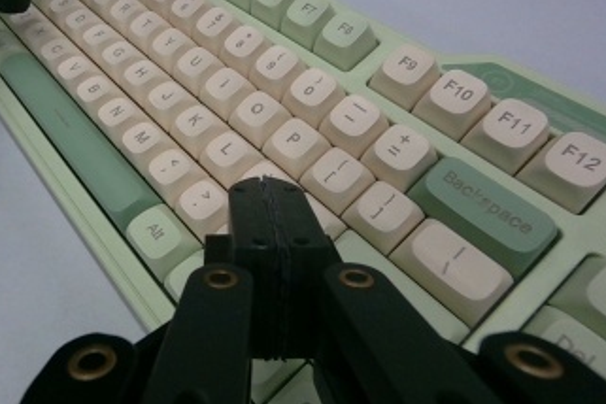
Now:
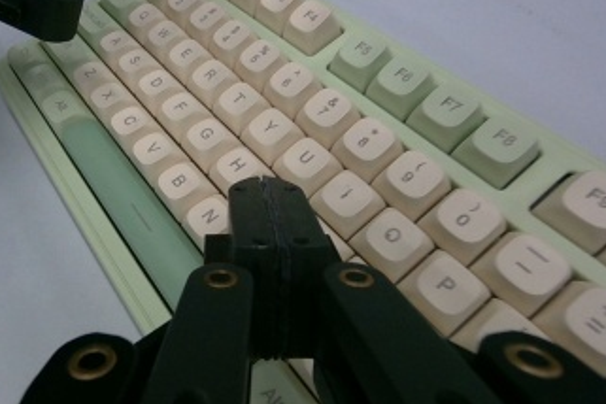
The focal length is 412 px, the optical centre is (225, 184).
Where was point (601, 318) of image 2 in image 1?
[397, 144]
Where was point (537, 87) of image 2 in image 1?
[407, 9]
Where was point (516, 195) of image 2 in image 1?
[357, 74]
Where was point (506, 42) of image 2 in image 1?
out of view
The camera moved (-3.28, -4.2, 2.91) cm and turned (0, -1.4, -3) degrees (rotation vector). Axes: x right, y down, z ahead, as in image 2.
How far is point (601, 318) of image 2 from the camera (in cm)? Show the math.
In image 1: (397, 144)
Lens distortion: small
With the camera's turn undone = (397, 144) rotated by (0, 1.4, 3) degrees = (411, 153)
Disparity in x = 411 - 601 = -190 px
Pixels from centre = 411 - 225 = 186 px
Depth = (focal length · move right - pixels from centre · move ahead) / disparity = (412 · (-3.28) - 186 · 2.91) / (-190) = (-1351.36 - 541.26) / (-190) = -1892.62 / (-190) = 10.0 cm
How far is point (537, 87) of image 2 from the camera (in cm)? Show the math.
In image 1: (407, 9)
Lens distortion: small
With the camera's turn undone = (407, 9) rotated by (0, 1.4, 3) degrees = (428, 17)
Disparity in x = 428 - 537 = -109 px
Pixels from centre = 428 - 225 = 203 px
Depth = (focal length · move right - pixels from centre · move ahead) / disparity = (412 · (-3.28) - 203 · 2.91) / (-109) = (-1351.36 - 590.73) / (-109) = -1942.09 / (-109) = 17.8 cm
